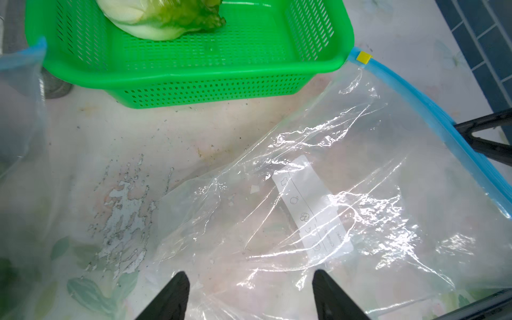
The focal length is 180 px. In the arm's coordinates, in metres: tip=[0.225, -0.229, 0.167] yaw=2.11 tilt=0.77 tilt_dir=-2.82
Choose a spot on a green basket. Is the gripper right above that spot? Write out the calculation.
Green basket: pixel (281, 41)
Spot straight below the gripper: (226, 244)
Gap right in the image ~ 0.091 m
Gap up in the image ~ 0.336 m
Image right, in the arm's axes = (cos(yaw), sin(yaw)) = (cos(2.11), sin(2.11)) = (-0.513, 0.858)
Image up, in the arm's axes = (-sin(yaw), cos(yaw)) = (-0.858, -0.513)
Move = gap right * image right + gap up * image up = 0.091 * (-0.513, 0.858) + 0.336 * (-0.858, -0.513) = (-0.335, -0.094) m
Target = tip + move = (0.225, -0.229) + (-0.335, -0.094) = (-0.110, -0.323) m
Distance to move = sqrt((-0.335)**2 + (-0.094)**2) = 0.348 m
Lined up (within 0.02 m)? 0.348 >= 0.02, so no
